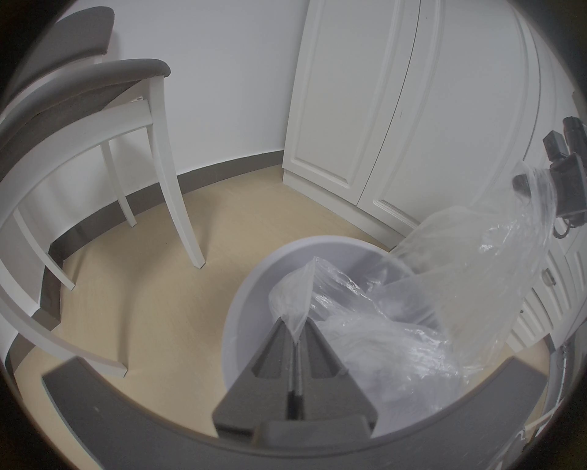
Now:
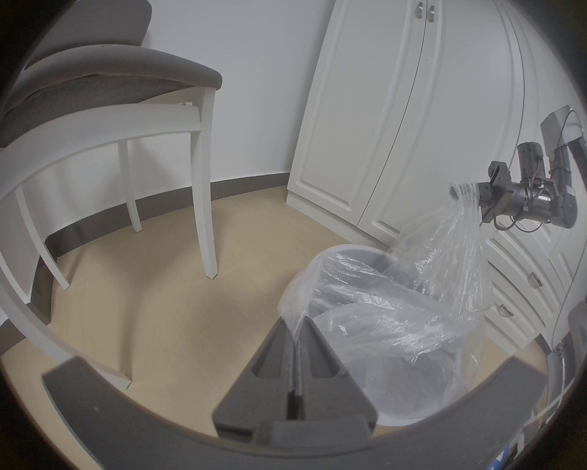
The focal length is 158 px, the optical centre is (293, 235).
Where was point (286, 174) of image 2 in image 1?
[281, 152]
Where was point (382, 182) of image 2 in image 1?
[382, 155]
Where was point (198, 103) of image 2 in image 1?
[147, 96]
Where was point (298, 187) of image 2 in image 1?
[293, 165]
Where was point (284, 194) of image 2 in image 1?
[280, 173]
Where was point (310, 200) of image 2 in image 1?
[306, 178]
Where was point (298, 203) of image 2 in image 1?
[295, 182]
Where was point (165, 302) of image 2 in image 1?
[156, 293]
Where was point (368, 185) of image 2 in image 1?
[367, 160]
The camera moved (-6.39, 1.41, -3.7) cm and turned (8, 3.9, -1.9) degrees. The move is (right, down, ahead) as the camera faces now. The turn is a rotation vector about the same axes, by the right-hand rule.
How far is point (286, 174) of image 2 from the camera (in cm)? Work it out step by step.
In image 1: (281, 152)
Lens distortion: too large to triangulate
Depth ≈ 106.1 cm
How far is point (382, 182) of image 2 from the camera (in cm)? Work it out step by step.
In image 1: (382, 155)
Lens distortion: too large to triangulate
Depth ≈ 51.4 cm
